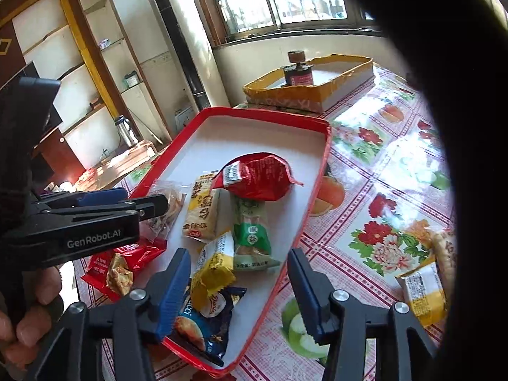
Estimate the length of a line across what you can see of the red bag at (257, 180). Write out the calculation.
Real span: about 4.4 cm
Edge pixels: (255, 199), (261, 152)
Span in pixels = sqrt((261 - 255)^2 + (199 - 152)^2) = 47 px
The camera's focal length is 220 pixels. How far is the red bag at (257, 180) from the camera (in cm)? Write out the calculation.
Distance = focal length * real span / span in pixels = 220 * 4.4 / 47 = 20.6 cm
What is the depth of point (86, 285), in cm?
23.3
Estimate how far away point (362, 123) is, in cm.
29.1
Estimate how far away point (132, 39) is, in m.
1.365
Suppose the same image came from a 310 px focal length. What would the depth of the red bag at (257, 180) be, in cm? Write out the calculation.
Distance = focal length * real span / span in pixels = 310 * 4.4 / 47 = 29.0 cm
